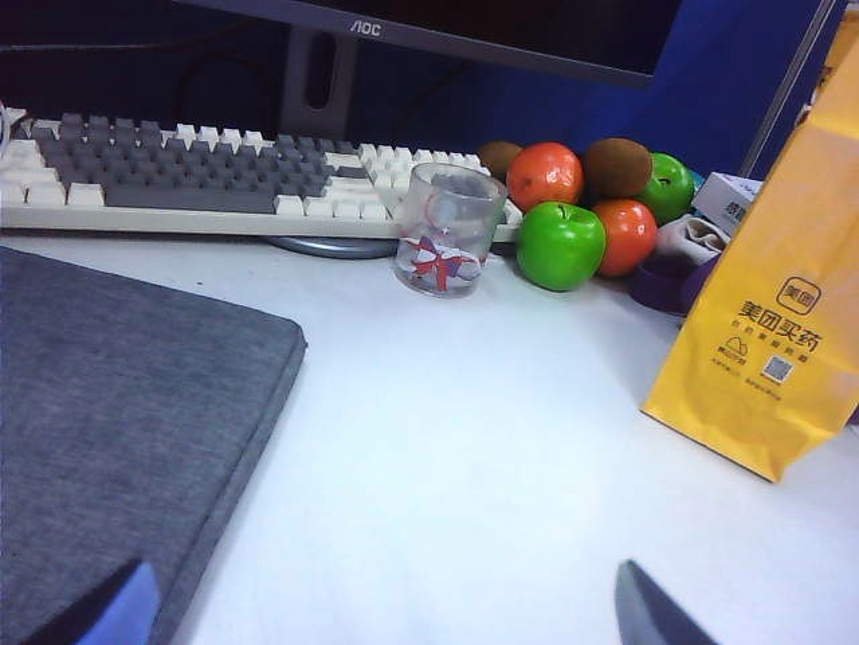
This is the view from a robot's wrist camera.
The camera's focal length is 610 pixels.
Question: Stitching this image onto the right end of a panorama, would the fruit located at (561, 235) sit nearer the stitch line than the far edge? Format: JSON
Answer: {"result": "no"}

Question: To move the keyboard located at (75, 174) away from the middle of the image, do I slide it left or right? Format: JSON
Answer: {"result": "left"}

